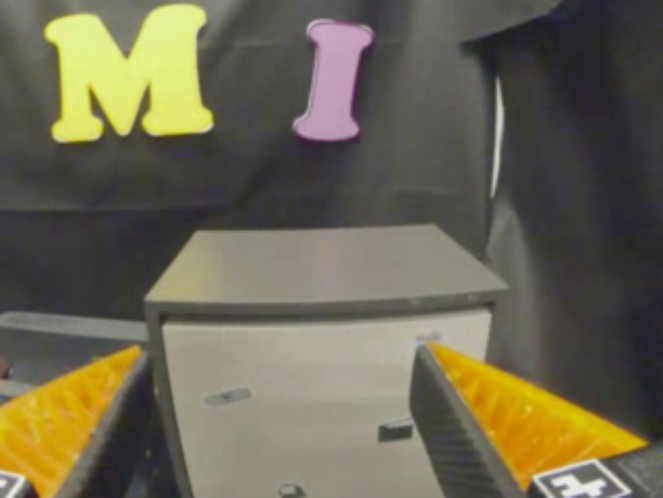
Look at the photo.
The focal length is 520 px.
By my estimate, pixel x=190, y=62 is 56.2 centimetres from the camera.
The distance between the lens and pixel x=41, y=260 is 63.4 centimetres.
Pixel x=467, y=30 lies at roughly 60.8 centimetres from the camera.
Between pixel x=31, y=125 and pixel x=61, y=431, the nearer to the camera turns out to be pixel x=61, y=431.
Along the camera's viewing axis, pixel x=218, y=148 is 61.4 centimetres out.
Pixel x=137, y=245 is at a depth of 64.7 centimetres.
